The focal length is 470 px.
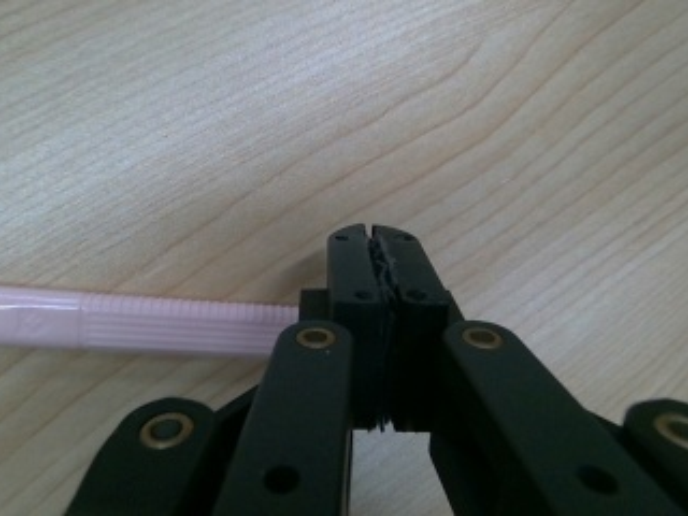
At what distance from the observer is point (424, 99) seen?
118mm

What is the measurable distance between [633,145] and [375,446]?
0.11 m

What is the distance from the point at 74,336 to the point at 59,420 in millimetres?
20

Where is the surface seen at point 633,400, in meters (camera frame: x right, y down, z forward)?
(0.086, 0.043, 0.143)

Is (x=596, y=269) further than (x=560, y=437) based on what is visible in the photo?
Yes

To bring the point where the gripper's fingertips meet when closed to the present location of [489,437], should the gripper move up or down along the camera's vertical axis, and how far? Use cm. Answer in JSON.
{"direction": "down", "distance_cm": 2.1}

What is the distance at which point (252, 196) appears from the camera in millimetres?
109

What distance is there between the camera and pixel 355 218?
0.381 feet

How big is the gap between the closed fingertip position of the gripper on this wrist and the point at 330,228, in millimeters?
13

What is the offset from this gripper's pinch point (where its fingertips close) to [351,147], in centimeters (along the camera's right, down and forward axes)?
(-0.3, -2.9, 0.2)

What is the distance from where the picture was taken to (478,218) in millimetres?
125

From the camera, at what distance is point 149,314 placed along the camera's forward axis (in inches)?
4.12

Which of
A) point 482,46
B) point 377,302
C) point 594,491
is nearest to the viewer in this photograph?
point 594,491

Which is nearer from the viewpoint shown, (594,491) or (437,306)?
(594,491)

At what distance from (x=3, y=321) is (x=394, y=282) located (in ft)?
0.28

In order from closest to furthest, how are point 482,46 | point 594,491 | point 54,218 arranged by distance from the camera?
point 594,491 → point 54,218 → point 482,46

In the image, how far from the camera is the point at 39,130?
0.10m

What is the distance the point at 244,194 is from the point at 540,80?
85mm

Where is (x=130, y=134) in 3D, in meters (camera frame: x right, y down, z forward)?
(-0.047, -0.027, 0.101)

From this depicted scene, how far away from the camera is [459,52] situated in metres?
0.12

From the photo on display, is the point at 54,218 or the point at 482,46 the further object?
the point at 482,46

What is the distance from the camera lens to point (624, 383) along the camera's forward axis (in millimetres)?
141

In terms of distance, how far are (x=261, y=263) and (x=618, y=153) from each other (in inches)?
4.13

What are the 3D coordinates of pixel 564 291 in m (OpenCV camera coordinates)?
(0.062, 0.009, 0.134)

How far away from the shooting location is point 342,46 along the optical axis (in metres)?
0.11

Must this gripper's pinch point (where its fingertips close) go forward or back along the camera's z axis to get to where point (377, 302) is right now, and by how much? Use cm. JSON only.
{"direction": "back", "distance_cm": 3.4}
